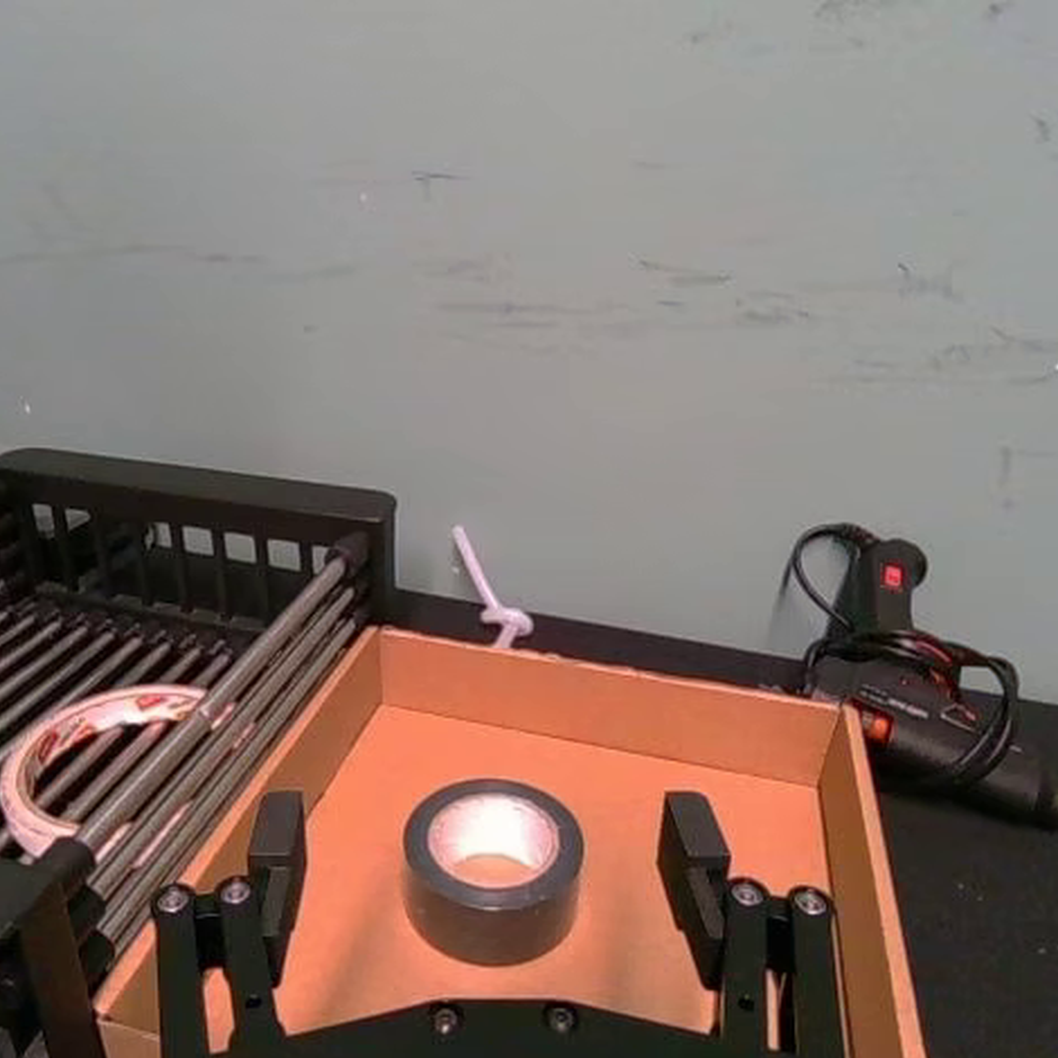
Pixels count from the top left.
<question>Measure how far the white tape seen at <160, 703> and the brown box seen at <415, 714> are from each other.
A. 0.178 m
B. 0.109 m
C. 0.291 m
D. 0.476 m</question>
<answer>B. 0.109 m</answer>
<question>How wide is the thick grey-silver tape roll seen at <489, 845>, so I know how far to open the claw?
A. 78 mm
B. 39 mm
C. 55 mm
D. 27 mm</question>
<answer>C. 55 mm</answer>
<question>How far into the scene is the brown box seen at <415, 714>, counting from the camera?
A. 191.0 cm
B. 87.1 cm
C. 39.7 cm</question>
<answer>C. 39.7 cm</answer>
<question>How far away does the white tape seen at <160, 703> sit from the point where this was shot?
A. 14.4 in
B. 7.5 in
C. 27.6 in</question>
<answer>A. 14.4 in</answer>
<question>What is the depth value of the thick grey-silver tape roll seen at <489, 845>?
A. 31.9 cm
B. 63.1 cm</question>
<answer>A. 31.9 cm</answer>
